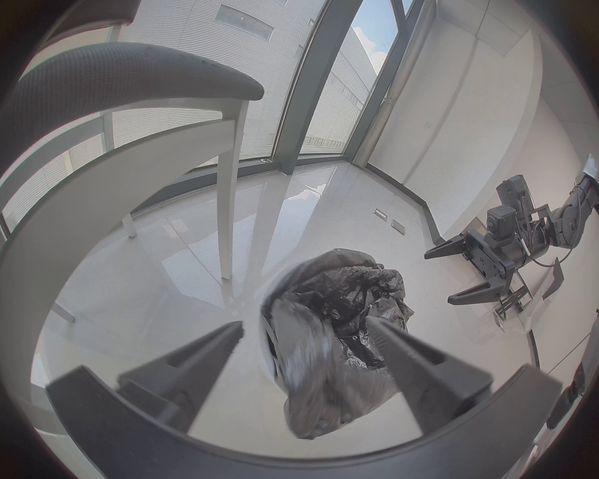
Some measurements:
* **farther object (the spot at pixel (379, 128) | the spot at pixel (382, 177)):** spot at pixel (382, 177)
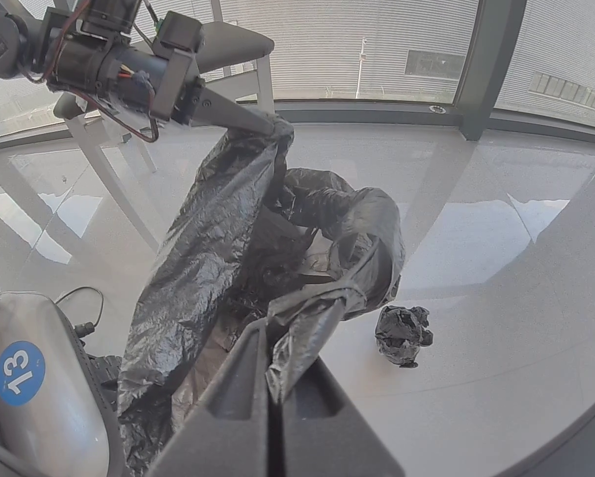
* **farther object (the spot at pixel (425, 14) | the spot at pixel (354, 351)):** spot at pixel (425, 14)
